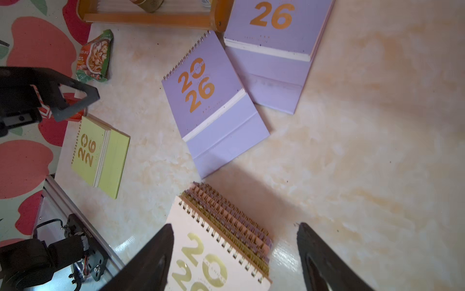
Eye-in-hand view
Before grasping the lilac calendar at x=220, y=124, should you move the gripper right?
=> No
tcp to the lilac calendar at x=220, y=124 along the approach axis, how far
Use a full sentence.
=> Projected onto the approach axis, the distance from the fingertips to the lilac calendar at x=220, y=124 comes to 21.1 cm.
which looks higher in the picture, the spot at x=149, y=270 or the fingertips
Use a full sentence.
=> In the picture, the fingertips appear higher than the spot at x=149, y=270.
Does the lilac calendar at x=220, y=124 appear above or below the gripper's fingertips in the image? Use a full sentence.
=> The lilac calendar at x=220, y=124 appears above the gripper's fingertips in the image.
